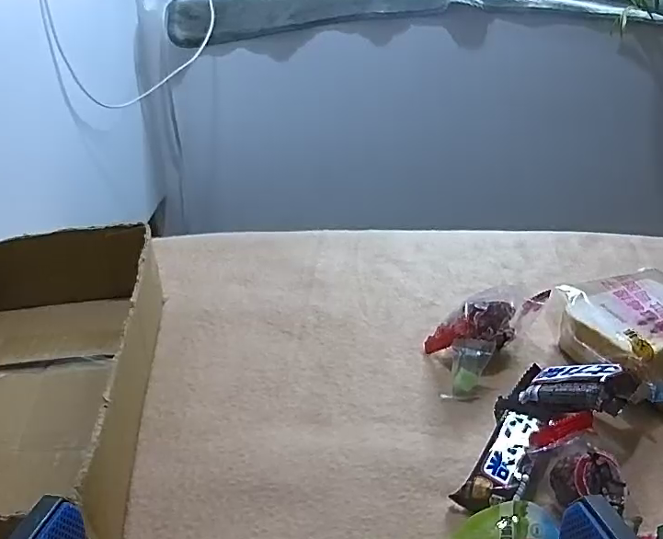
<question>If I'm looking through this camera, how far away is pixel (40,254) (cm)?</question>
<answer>40.2 cm from the camera.</answer>
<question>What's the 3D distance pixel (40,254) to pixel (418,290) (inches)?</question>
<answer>They're about 11.6 in apart.</answer>
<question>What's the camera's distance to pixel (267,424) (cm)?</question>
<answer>31.5 cm.</answer>
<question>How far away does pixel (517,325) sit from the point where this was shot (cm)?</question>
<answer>I'd say 38.8 cm.</answer>
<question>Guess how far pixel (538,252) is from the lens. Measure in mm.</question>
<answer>Looks like 475 mm.</answer>
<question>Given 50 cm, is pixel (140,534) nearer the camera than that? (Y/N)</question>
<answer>Y</answer>
